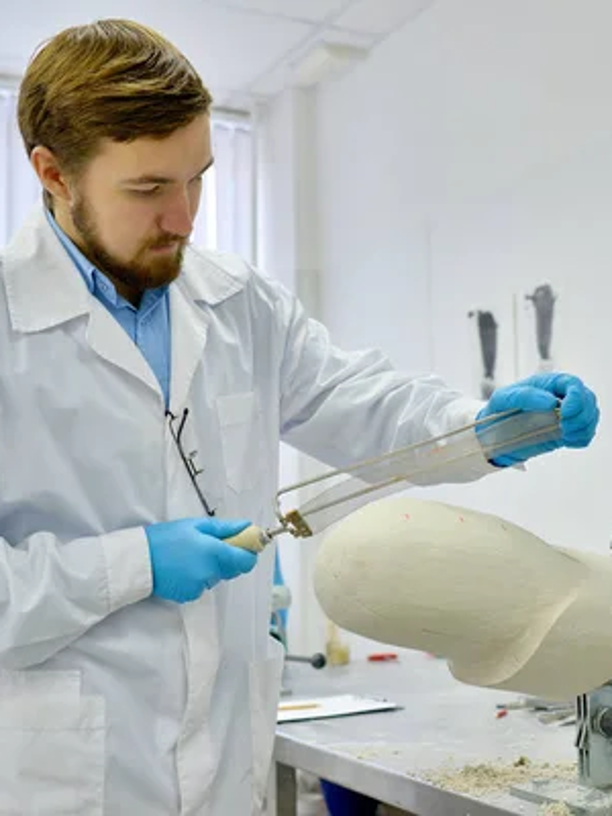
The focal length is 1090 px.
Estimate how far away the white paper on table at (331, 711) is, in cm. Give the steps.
Edge pixels: (276, 715), (398, 704)
Physical size ≈ 22.3 cm
Size in pixels = √((398 - 276)² + (715 - 704)²) = 122 px
Depth = focal length · physical size / size in pixels = 1090 · 22.3 / 122 = 199.2 cm
